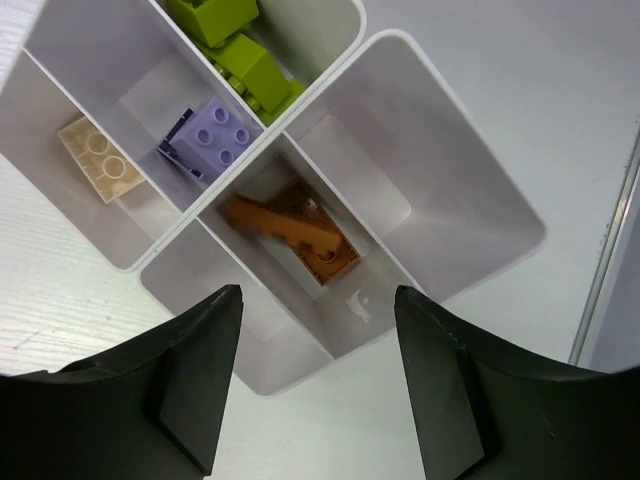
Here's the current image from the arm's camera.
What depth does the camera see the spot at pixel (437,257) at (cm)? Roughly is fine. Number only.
19

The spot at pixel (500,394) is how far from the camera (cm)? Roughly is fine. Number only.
6

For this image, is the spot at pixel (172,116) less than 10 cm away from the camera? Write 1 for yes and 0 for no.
0

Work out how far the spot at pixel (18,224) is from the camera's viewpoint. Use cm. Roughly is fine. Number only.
25

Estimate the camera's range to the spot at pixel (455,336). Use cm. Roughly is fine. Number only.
9

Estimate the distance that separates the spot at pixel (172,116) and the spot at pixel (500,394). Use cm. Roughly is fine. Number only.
24

